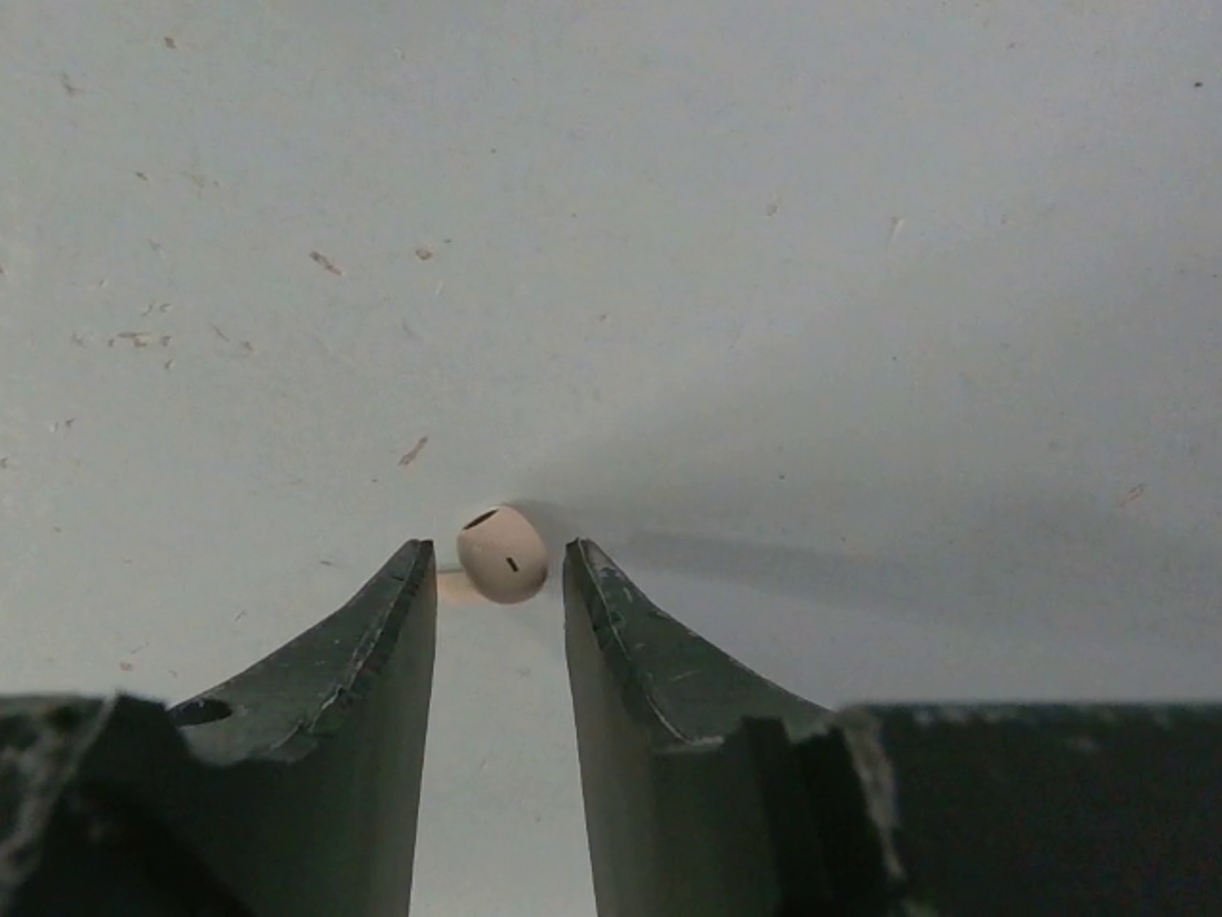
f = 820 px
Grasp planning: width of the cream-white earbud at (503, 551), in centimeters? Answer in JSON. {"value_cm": 1.9}
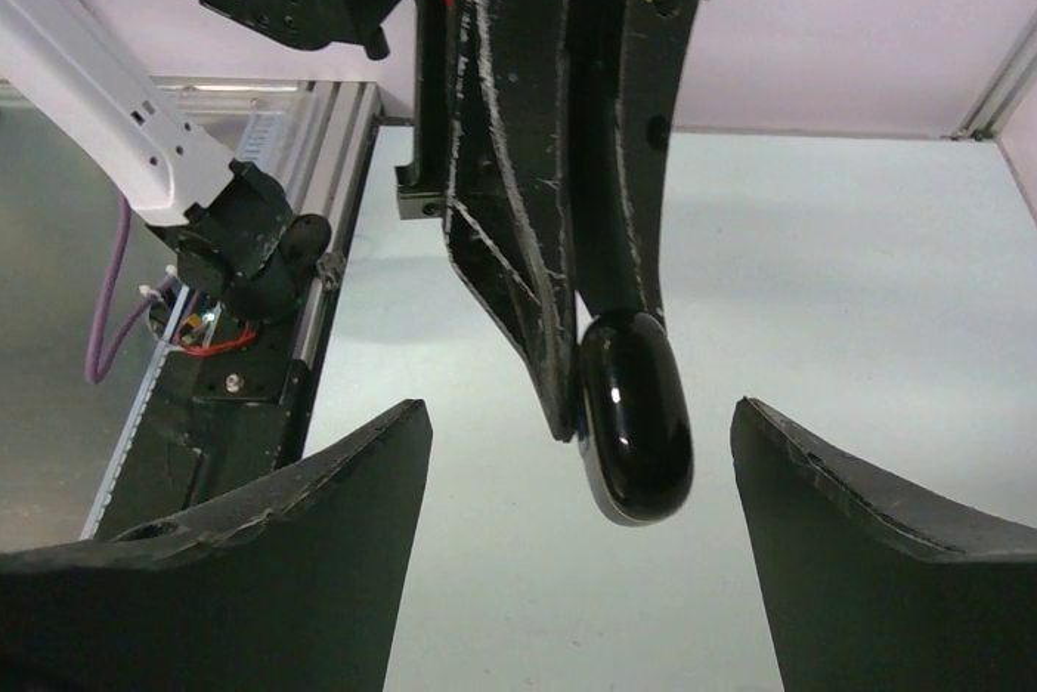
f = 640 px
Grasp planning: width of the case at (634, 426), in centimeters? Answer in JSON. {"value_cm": 2.4}
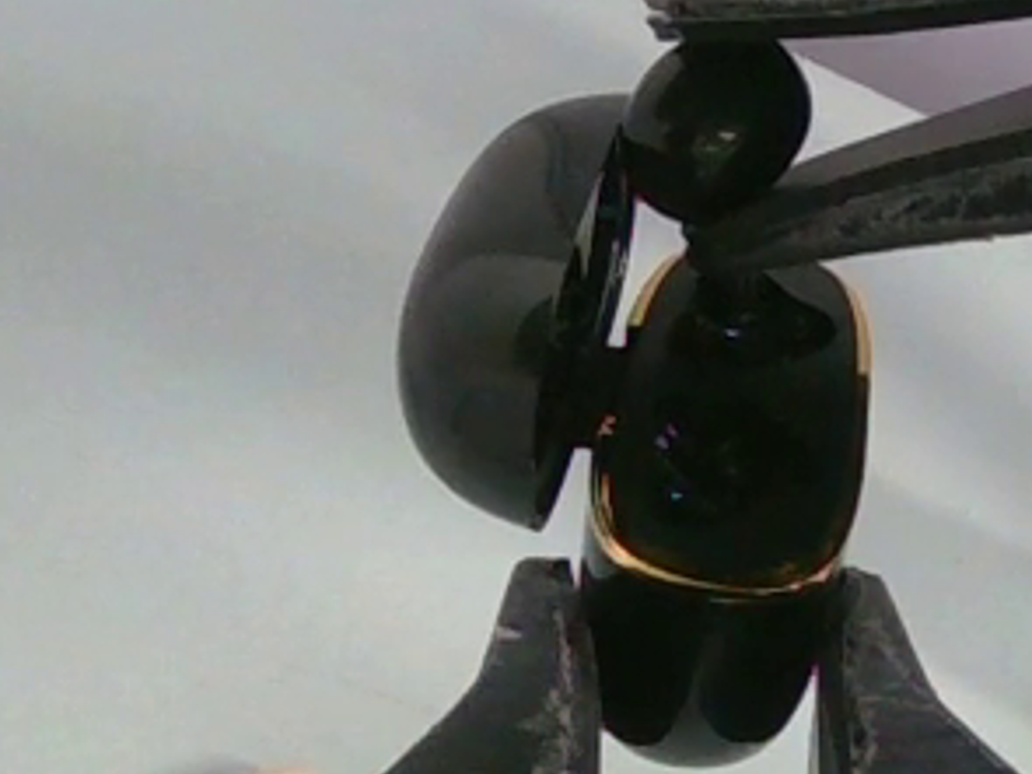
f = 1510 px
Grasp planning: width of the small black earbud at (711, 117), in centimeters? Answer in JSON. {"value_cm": 1.7}
